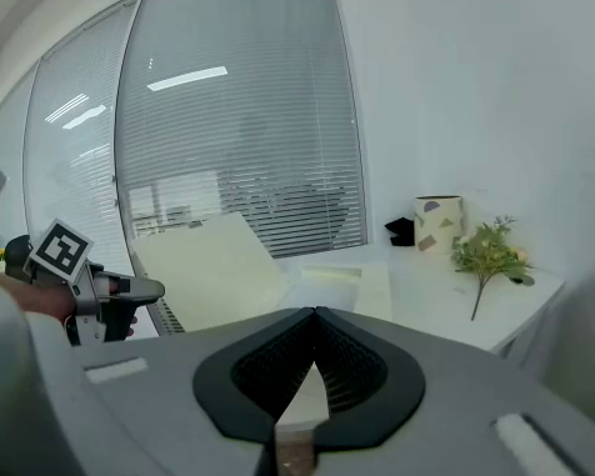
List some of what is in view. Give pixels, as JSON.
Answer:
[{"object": "cover", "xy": [211, 265]}]

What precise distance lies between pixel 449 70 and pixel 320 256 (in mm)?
846

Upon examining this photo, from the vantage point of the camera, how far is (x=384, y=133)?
0.64 meters

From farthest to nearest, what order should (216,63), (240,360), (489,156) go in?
(216,63)
(489,156)
(240,360)

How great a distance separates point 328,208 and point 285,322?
2.235 feet

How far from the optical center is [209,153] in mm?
682

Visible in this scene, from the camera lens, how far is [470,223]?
48.3 centimetres

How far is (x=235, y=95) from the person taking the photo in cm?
62.5

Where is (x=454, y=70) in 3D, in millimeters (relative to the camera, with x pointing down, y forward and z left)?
(-548, 350, -509)

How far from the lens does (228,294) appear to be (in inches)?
14.85

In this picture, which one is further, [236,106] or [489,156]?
[236,106]

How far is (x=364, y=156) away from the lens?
2.191ft

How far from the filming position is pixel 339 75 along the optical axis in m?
0.61

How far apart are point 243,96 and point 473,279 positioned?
97.7cm

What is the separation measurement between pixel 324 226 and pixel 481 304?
58.7 cm

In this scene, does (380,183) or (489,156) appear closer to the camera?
(489,156)

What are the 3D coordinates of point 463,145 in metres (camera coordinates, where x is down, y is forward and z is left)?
(-0.301, 0.442, -0.550)

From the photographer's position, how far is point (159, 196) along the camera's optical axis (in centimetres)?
71.4
